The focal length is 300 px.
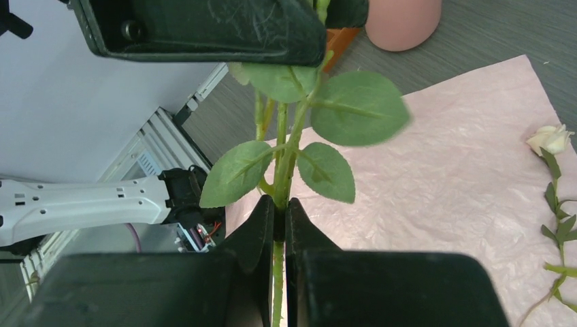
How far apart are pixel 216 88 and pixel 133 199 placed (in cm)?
34.7

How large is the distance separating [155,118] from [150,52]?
2.228 feet

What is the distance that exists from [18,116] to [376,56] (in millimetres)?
671

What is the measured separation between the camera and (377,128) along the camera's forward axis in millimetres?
104

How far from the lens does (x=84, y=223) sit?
383mm

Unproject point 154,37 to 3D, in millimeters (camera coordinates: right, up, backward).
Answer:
(-49, 48, -109)

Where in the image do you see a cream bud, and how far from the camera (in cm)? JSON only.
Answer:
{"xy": [550, 139], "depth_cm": 37.1}

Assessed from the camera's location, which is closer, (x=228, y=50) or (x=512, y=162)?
(x=228, y=50)

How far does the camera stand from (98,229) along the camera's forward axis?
0.716 m

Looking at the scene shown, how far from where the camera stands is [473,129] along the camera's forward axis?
43.9 centimetres

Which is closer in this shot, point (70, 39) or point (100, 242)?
point (70, 39)

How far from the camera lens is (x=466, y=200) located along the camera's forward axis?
1.386ft

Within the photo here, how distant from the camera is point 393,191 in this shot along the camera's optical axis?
465 mm

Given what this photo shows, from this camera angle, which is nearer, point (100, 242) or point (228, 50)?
point (228, 50)

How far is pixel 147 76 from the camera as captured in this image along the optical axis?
0.654 metres

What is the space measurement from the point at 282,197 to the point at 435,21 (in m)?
0.490

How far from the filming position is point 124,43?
4.25 inches

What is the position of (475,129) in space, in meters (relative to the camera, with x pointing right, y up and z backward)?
(0.287, 0.056, -0.438)
